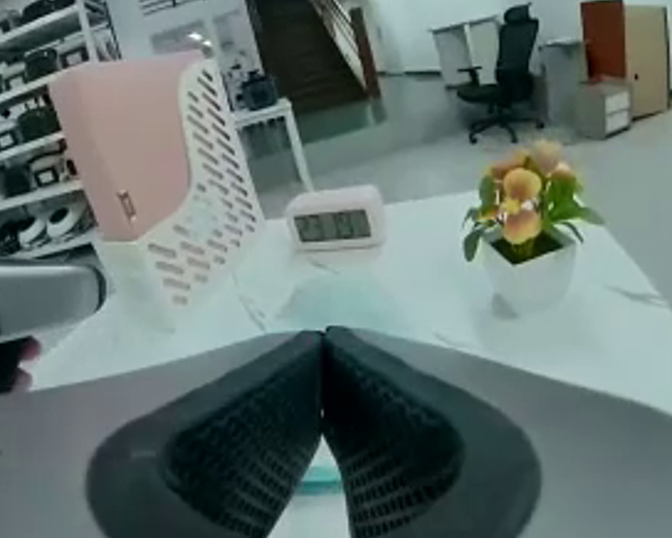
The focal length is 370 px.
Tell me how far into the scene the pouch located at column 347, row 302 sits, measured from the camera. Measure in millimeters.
about 334 millimeters
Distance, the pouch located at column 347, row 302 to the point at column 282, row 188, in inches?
about 101.5 inches
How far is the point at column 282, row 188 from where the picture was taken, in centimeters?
about 279.8 centimeters
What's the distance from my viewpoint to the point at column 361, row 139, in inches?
about 140.0 inches
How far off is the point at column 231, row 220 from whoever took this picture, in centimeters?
about 54.5 centimeters
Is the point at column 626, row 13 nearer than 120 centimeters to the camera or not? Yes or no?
no
